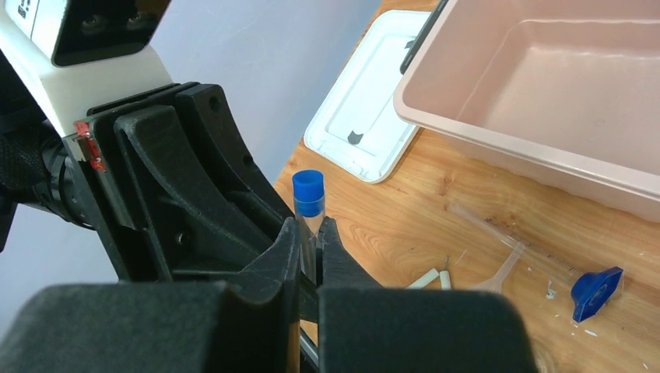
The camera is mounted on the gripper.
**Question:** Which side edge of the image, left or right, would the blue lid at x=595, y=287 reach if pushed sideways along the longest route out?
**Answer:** left

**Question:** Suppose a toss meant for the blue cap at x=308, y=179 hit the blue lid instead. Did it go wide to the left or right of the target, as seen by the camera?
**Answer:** right

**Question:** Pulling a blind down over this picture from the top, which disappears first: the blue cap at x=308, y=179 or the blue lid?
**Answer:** the blue cap

